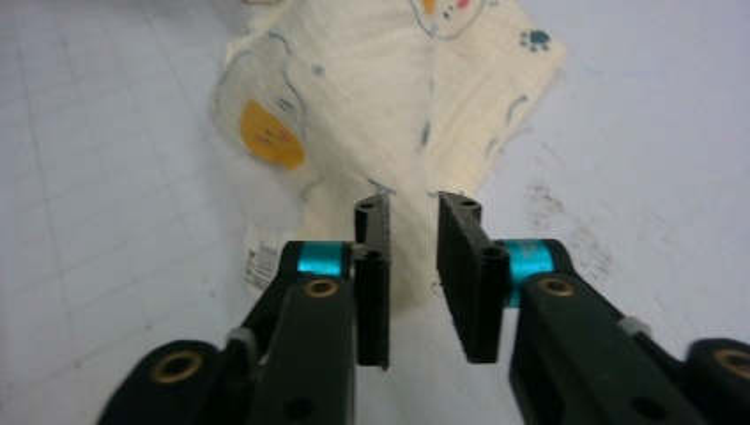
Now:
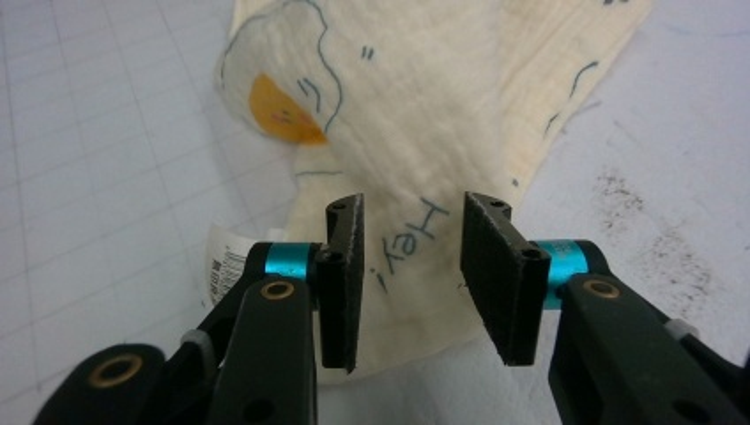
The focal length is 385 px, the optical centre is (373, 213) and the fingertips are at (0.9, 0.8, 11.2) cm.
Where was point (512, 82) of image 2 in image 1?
[460, 113]
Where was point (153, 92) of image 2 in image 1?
[161, 123]
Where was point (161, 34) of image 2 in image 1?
[165, 73]
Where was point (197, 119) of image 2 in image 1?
[199, 145]
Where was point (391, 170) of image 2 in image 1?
[362, 172]
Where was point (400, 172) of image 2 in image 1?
[368, 176]
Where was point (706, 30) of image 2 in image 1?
[615, 70]
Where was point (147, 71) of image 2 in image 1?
[155, 105]
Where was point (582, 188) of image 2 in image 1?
[516, 196]
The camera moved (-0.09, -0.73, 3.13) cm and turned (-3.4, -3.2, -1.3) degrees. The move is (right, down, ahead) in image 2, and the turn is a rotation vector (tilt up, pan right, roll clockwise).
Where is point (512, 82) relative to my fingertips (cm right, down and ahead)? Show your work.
In image 1: (460, 113)
Lens distortion: small
With the camera's turn undone = (460, 113) rotated by (3.4, 3.2, 1.3) degrees = (487, 89)
Disparity in x = 487 - 512 = -25 px
Pixels from centre = 487 - 373 = 114 px
Depth = (focal length * move right - pixels from centre * move ahead) / disparity = (385 * (-0.09) - 114 * 3.13) / (-25) = (-34.65 - 356.82) / (-25) = -391.47 / (-25) = 15.7 cm
Right of the camera = (x - centre x) * depth / focal length = (512 - 373) * 15.7 / 385 = 5.7 cm
Down from the camera = (y - centre y) * depth / focal length = (82 - 213) * 15.7 / 385 = -5.3 cm
From the fingertips = (right, down, depth) - fingertips = (5.7, -5.3, 15.7) - (0.9, 0.8, 11.2) = (4.8, -6.1, 4.5) cm
Between the fingers? no
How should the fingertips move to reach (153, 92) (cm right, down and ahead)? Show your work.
In image 1: (161, 123)
Lens distortion: small
With the camera's turn undone = (161, 123) rotated by (3.4, 3.2, 1.3) degrees = (187, 97)
Disparity in x = 187 - 153 = 34 px
Pixels from centre = 187 - 373 = -186 px
Depth = (focal length * move right - pixels from centre * move ahead) / disparity = (385 * (-0.09) - (-186) * 3.13) / 34 = (-34.65 - (-582.18)) / 34 = 547.53 / 34 = 16.1 cm
Right of the camera = (x - centre x) * depth / focal length = (153 - 373) * 16.1 / 385 = -9.2 cm
Down from the camera = (y - centre y) * depth / focal length = (92 - 213) * 16.1 / 385 = -5.1 cm
From the fingertips = (right, down, depth) - fingertips = (-9.2, -5.1, 16.1) - (0.9, 0.8, 11.2) = (-10.1, -5.9, 4.9) cm
Between the fingers? no
